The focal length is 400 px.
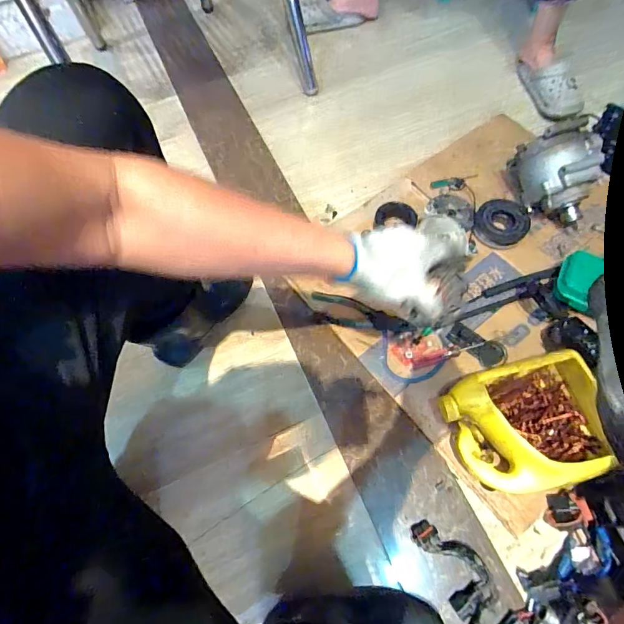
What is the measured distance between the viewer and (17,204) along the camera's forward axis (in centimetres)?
25.9

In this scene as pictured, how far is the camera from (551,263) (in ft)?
2.61

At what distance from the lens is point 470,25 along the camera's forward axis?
1226mm

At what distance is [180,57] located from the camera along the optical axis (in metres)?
1.21

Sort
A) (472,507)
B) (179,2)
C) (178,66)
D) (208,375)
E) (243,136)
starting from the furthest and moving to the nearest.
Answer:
1. (179,2)
2. (178,66)
3. (243,136)
4. (208,375)
5. (472,507)

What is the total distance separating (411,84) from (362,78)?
0.14 m

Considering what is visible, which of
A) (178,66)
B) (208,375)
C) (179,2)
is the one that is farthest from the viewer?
(179,2)

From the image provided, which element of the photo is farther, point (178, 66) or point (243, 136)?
point (178, 66)

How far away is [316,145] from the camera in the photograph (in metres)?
1.03

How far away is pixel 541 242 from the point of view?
815mm

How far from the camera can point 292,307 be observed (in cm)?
80.3

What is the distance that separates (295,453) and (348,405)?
12.3cm

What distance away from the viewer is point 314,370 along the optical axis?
0.73 meters

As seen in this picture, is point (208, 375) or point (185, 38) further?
point (185, 38)

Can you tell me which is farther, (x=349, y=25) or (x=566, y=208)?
(x=349, y=25)

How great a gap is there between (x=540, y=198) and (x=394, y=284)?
58.5cm

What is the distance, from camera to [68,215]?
28.3 cm

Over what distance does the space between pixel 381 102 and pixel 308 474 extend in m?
0.95

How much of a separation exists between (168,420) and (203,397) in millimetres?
71

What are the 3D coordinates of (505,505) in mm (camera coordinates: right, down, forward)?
(298, 298, 609)

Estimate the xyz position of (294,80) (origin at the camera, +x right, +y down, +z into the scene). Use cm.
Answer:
(-5.0, -65.2, 111.5)

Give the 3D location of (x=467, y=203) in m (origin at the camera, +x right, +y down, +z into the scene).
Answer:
(0.337, -0.237, 0.862)

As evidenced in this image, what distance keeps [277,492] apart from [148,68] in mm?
1227
